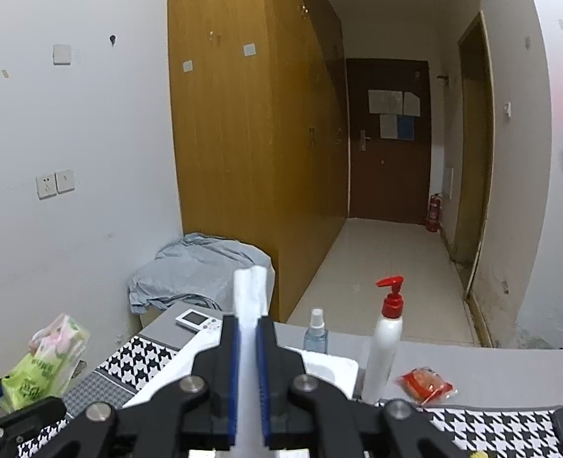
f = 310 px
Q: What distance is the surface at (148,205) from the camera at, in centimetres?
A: 143.5cm.
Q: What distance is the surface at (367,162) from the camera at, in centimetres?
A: 367.1cm.
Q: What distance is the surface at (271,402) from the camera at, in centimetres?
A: 7.5cm.
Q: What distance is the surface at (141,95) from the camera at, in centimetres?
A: 128.6cm.
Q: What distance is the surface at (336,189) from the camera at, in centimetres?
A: 302.2cm.
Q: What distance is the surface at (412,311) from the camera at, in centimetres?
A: 190.1cm.
